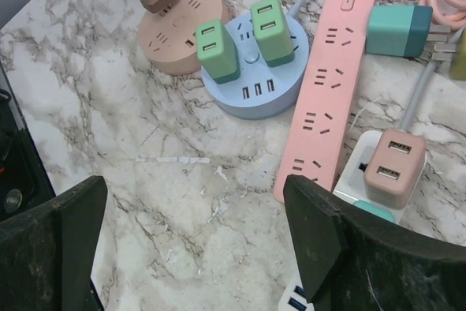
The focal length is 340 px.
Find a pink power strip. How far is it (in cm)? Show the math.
Position in the image: (314, 143)
Edge pixels: (303, 80), (354, 93)
Size in the image = sqrt((354 - 303)**2 + (93 - 80)**2) = 53 px
True size ~ 4.3 cm
Depth = focal length * true size / size in the image = 340 * 4.3 / 53 = 27.6 cm
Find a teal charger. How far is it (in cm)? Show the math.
Position in the image: (400, 22)
Edge pixels: (396, 56), (401, 5)
Size in the image = sqrt((401 - 396)**2 + (56 - 5)**2) = 51 px
True size ~ 4.1 cm
Depth = focal length * true size / size in the image = 340 * 4.1 / 51 = 27.3 cm
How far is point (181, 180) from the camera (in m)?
0.349
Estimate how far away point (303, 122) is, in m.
0.290
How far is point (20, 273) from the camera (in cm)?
7.9
